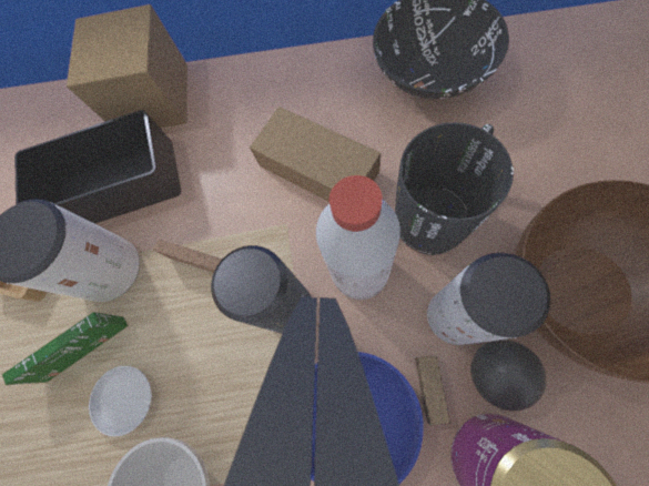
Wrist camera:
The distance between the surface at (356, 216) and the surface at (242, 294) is 93 millimetres.
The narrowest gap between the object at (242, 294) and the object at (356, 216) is 27 millimetres.
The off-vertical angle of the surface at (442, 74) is 90 degrees.
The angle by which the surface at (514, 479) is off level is 0 degrees.
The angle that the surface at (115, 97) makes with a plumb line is 0 degrees.
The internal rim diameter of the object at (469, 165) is 81 millimetres.
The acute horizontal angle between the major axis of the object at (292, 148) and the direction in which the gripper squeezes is 30 degrees.
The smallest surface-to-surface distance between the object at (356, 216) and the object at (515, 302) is 45 millimetres.
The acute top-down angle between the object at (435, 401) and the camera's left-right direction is 83 degrees.
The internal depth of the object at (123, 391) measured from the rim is 8 millimetres.
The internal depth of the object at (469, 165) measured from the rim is 104 millimetres.
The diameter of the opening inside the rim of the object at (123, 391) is 61 millimetres.
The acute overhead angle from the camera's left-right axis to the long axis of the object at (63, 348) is 35 degrees.
